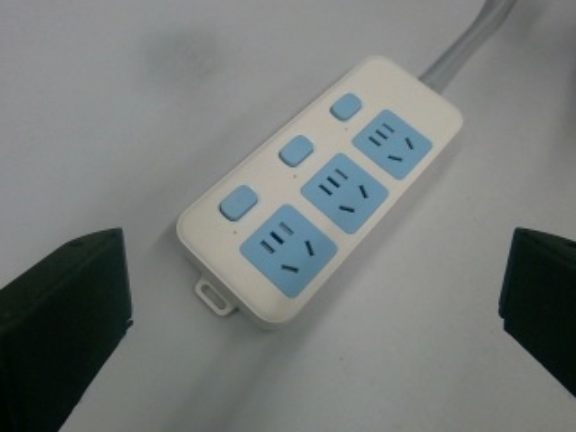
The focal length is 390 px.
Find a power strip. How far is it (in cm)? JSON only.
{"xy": [321, 193], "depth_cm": 19.7}
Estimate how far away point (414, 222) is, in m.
0.228
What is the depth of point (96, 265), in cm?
7.7
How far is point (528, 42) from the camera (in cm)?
29.8
